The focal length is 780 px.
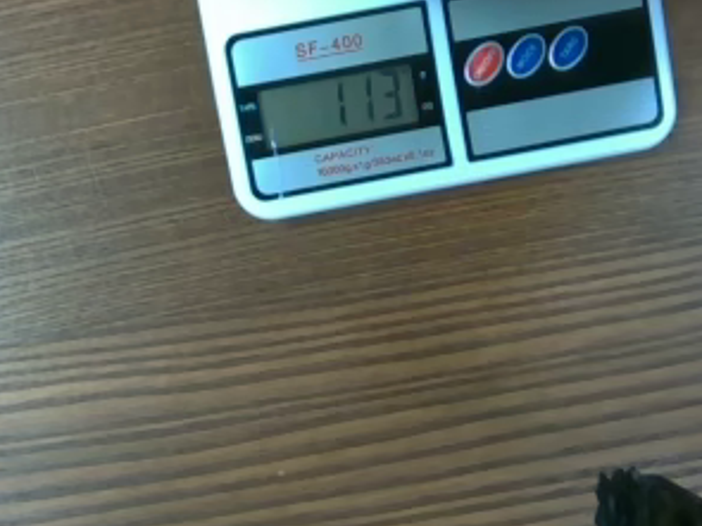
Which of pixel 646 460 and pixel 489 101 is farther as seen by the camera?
pixel 646 460

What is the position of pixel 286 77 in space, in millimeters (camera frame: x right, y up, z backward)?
(-22, 62, -254)

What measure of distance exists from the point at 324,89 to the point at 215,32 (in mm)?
41

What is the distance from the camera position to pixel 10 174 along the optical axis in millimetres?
263

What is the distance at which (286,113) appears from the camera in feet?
0.836

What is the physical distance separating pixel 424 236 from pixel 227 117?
81mm

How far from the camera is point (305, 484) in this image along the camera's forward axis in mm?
274

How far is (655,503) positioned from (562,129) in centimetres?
18.9

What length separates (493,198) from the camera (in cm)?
28.1

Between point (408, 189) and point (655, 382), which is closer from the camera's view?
point (408, 189)

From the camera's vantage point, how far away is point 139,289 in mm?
268

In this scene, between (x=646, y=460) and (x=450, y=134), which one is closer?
(x=450, y=134)

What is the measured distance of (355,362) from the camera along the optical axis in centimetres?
27.6

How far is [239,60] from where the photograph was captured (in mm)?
252

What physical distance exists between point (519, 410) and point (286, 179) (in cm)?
11.6

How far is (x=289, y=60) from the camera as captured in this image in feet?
0.831

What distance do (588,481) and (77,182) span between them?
21.0 centimetres

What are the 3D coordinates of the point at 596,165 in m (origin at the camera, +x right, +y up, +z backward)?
(0.086, 0.035, -0.285)

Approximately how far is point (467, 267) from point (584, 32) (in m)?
0.088

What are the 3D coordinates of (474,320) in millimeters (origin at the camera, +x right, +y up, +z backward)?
(43, -20, -281)

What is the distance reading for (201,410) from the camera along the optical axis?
0.270 metres
